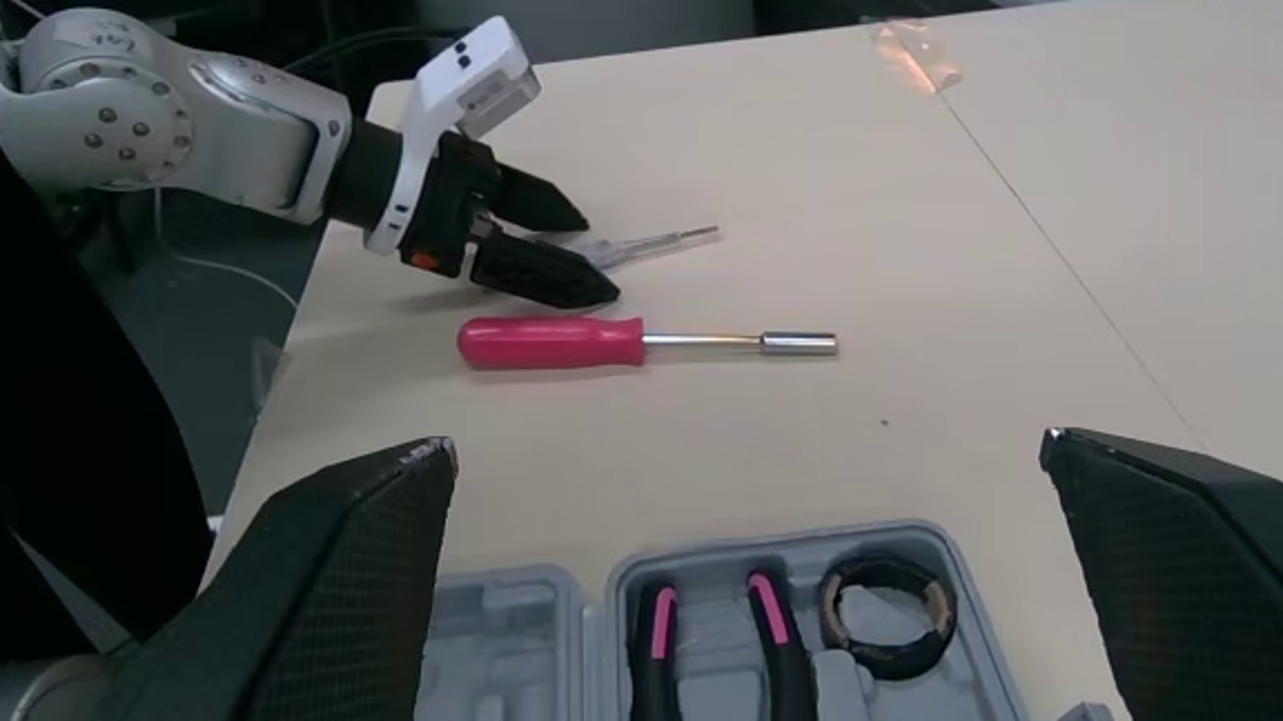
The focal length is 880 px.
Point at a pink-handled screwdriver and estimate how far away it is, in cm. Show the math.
Pixel: (491, 341)
Edges: (459, 343), (836, 343)
Apparent size = 836 - 459 = 377 px
Physical size ~ 17.8 cm
Depth = focal length * physical size / apparent size = 880 * 17.8 / 377 = 41.5 cm
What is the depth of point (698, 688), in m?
0.28
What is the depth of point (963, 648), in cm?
27.0
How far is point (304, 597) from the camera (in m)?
0.06
